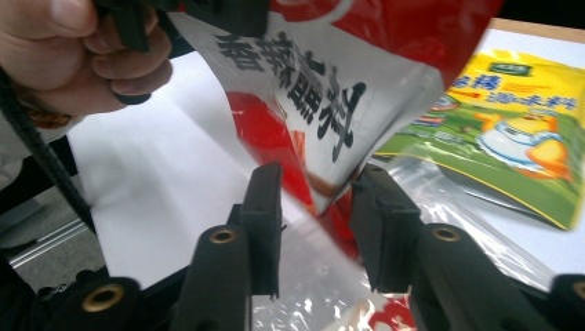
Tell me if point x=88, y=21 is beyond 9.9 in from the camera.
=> no
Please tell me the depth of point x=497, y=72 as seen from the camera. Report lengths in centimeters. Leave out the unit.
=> 28.1
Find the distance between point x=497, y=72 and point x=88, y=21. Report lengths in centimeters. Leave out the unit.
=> 32.2
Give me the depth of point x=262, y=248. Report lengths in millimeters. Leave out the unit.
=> 74
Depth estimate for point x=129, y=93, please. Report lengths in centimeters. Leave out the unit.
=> 19.7
